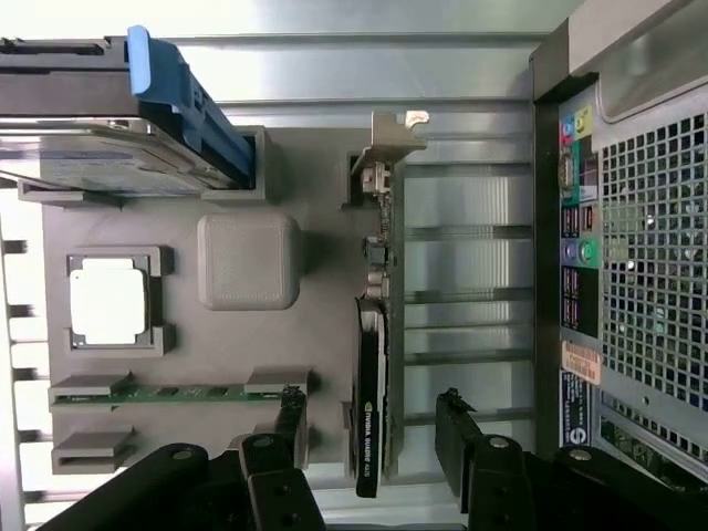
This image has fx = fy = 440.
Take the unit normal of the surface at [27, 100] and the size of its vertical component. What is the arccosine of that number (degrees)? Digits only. 3
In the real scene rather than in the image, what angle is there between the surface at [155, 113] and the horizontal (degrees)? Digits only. 77
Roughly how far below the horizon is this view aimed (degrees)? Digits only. 85
